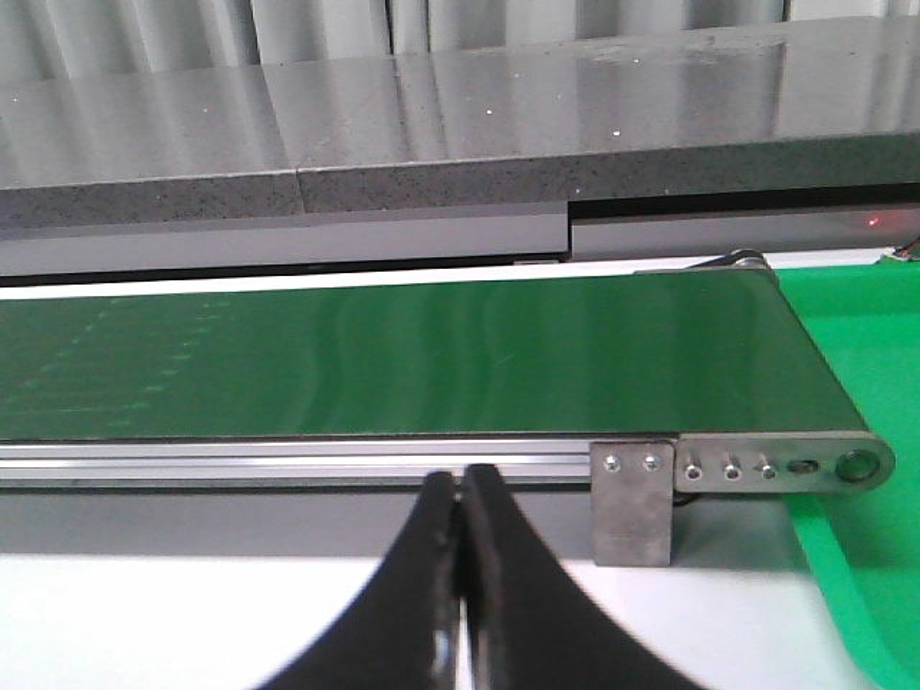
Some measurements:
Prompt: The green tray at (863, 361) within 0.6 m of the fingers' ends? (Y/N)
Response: Y

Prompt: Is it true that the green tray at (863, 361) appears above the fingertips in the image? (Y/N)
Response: Y

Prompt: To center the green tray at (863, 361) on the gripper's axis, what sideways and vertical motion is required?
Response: 0.241 m right / 0.095 m down

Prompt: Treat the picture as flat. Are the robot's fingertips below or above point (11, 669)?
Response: above

